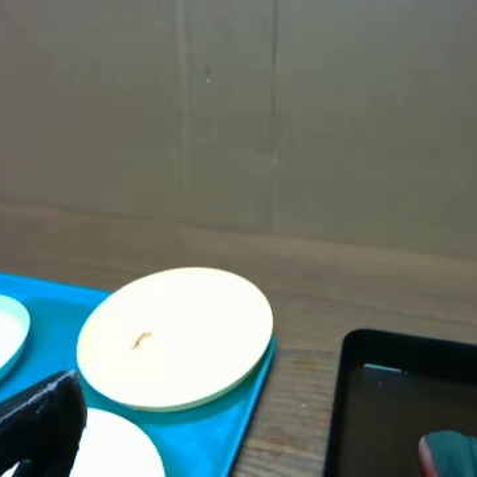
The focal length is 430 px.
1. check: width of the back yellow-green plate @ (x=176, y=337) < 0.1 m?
no
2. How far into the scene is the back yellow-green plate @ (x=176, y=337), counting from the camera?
Maybe 44 cm.
